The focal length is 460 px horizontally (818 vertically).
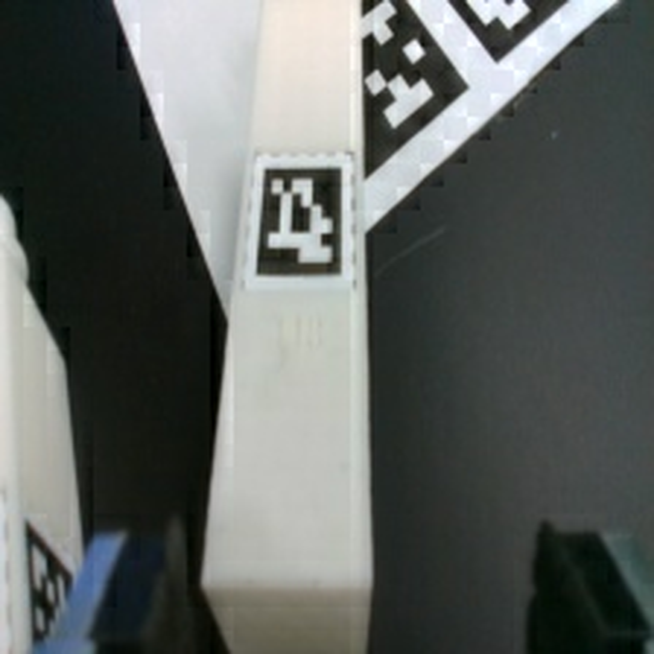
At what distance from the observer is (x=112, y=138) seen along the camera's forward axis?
16.6 centimetres

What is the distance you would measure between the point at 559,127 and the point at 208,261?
12.1cm

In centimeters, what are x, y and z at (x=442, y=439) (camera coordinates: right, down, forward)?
(2.9, 1.8, 12.2)

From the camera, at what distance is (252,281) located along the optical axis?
10.4 centimetres

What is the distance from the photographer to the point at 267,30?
13.5 centimetres

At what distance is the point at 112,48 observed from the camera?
0.184 meters

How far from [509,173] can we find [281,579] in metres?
0.112

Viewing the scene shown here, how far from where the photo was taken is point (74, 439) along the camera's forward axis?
0.414ft

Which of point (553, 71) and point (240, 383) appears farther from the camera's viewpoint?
point (553, 71)

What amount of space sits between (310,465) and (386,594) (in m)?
0.035

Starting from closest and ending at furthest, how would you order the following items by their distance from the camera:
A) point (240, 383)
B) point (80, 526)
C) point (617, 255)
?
1. point (240, 383)
2. point (80, 526)
3. point (617, 255)

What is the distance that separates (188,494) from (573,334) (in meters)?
0.109

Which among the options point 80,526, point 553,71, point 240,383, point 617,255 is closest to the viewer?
point 240,383

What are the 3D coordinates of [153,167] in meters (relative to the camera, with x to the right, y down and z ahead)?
(-0.062, -0.030, 0.160)

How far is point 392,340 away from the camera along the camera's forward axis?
133 millimetres

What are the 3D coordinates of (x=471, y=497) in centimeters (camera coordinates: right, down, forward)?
(3.5, 2.5, 11.7)

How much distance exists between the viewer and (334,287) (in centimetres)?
10.3

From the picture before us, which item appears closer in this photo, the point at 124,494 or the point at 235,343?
the point at 235,343

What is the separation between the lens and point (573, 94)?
16.4 centimetres

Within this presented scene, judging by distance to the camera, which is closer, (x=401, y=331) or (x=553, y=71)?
(x=401, y=331)

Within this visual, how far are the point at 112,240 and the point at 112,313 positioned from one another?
17 millimetres

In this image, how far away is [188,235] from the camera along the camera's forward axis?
0.490 feet

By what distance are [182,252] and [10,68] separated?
9.8 centimetres
